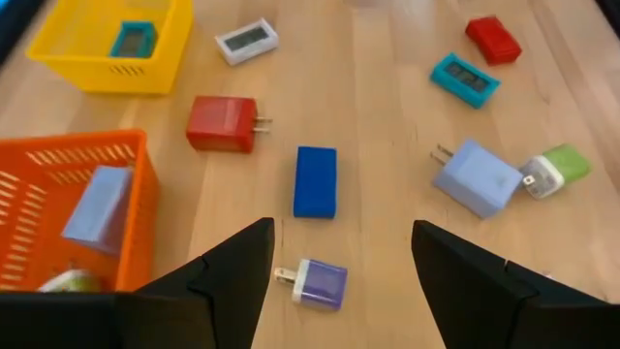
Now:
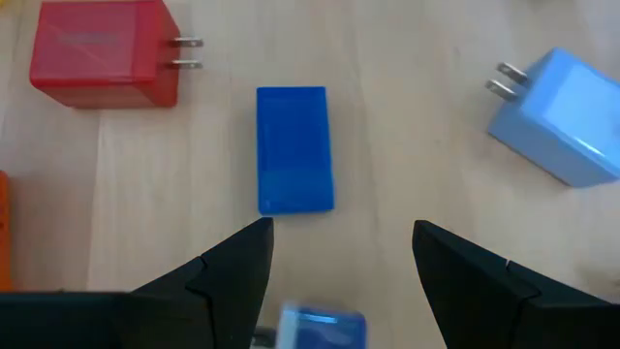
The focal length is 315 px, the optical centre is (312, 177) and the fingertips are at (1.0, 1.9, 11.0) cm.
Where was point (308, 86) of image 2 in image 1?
[327, 148]
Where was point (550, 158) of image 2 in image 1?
[467, 200]
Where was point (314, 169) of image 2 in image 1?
[325, 193]
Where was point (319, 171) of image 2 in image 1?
[328, 195]
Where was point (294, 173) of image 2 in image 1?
[315, 194]
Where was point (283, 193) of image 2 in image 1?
[307, 205]
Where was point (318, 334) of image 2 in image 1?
[319, 272]
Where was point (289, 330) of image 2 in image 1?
[303, 269]
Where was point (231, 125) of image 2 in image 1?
[281, 166]
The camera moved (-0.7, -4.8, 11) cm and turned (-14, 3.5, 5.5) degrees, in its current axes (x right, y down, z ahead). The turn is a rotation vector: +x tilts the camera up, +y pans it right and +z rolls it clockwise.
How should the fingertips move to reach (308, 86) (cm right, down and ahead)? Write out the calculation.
Match in image 1: (327, 148)
Lens distortion: small
Without the rotation = (327, 148) rotated by (14, -3.5, -5.5) degrees = (301, 67)
Disparity in y = 67 − 86 = -19 px
Pixels from centre = 67 − 177 = -110 px
Depth = (focal length × move down − pixels from centre × move ahead) / disparity = (315 × (-4.8) − (-110) × 11) / (-19) = (-1512 − (-1210)) / (-19) = -302 / (-19) = 15.9 cm
Right of the camera = (x − centre x) × depth / focal length = (308 − 312) × 15.9 / 315 = -0.2 cm
Down from the camera = (y − centre y) × depth / focal length = (86 − 177) × 15.9 / 315 = -4.6 cm
From the fingertips = (right, down, depth) − fingertips = (-0.2, -4.6, 15.9) − (1.0, 1.9, 11.0) = (-1.2, -6.5, 4.9) cm
Between the fingers? no
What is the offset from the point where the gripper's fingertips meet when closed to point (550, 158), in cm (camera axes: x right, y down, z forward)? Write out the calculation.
Match in image 1: (467, 200)
Lens distortion: small
Without the rotation = (467, 200) rotated by (14, -3.5, -5.5) degrees = (444, 109)
Disparity in x = 444 − 550 = -106 px
Pixels from centre = 444 − 312 = 132 px
Depth = (focal length × move right − pixels from centre × move ahead) / disparity = (315 × (-0.7) − 132 × 11) / (-106) = (-220.5 − 1452) / (-106) = -1672.5 / (-106) = 15.8 cm
Right of the camera ≈ 12.1 cm
Down from the camera ≈ -1.0 cm
From the fingertips = (right, down, depth) − fingertips = (12.1, -1.0, 15.8) − (1.0, 1.9, 11.0) = (11.1, -2.9, 4.8) cm
Between the fingers? no
